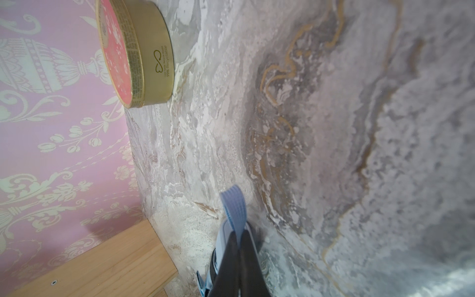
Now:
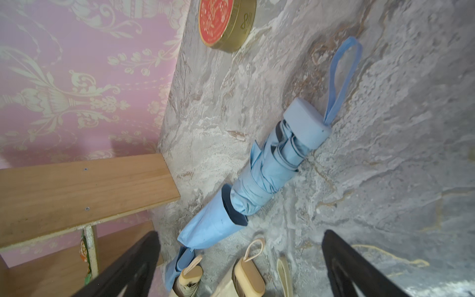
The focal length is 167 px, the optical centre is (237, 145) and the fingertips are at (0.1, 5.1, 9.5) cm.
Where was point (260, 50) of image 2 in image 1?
[193, 94]
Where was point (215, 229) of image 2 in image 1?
out of view
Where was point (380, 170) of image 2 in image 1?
out of view
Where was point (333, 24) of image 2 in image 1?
[281, 30]
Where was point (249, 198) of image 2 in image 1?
out of view
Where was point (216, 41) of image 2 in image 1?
[130, 101]
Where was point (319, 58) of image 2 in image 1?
[277, 94]
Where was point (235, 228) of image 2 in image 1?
out of view
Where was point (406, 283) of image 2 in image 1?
out of view
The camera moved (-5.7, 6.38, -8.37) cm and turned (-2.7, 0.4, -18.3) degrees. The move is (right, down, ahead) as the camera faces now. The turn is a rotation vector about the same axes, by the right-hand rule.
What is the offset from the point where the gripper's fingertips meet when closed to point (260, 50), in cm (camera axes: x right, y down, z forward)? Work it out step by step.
In image 1: (193, 94)
Lens distortion: small
With the camera's turn undone = (193, 94) rotated by (2.7, -0.4, 18.3) degrees = (211, 74)
Disparity in x = 211 - 260 = -49 px
Pixels from centre = 211 - 237 = -26 px
Depth = (focal length × move right - pixels from centre × move ahead) / disparity = (167 × (-5.7) - (-26) × (-8.37)) / (-49) = (-951.9 - 217.62) / (-49) = -1169.52 / (-49) = 23.9 cm
Right of the camera ≈ 3.3 cm
Down from the camera ≈ -12.8 cm
Offset = (right, down, depth) - fingertips = (3.3, -12.8, 23.9) - (0.1, 5.1, 9.5) = (3.2, -17.9, 14.4) cm
If I closed now, would that point be between the fingertips? no
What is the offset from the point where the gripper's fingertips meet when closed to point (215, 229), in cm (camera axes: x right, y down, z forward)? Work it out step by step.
In image 1: out of view, so can't triangulate
Depth ≈ 28.6 cm
Right of the camera ≈ -3.8 cm
Down from the camera ≈ 13.3 cm
Offset = (right, down, depth) - fingertips = (-3.8, 13.3, 28.6) - (0.1, 5.1, 9.5) = (-3.9, 8.2, 19.1) cm
If I closed now, would that point be between the fingertips? no
